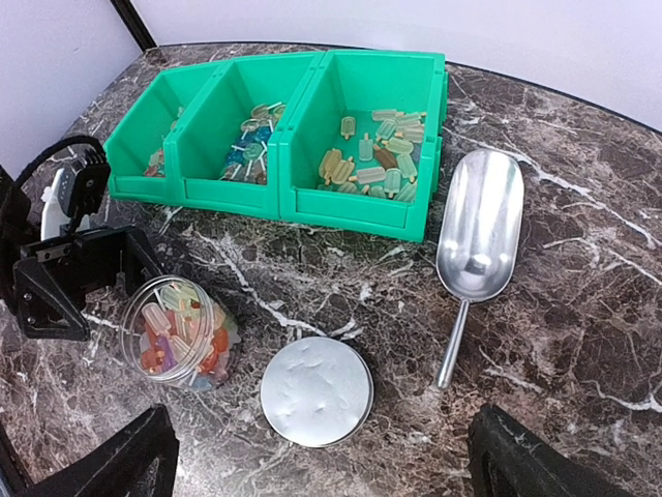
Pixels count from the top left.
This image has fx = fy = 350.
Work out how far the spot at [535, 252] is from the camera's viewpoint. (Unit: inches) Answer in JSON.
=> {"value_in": 10.3}
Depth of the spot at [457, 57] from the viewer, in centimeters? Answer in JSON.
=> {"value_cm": 41.7}
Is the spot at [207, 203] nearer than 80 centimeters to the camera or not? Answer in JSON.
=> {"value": true}
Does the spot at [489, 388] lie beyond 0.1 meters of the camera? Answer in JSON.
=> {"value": true}
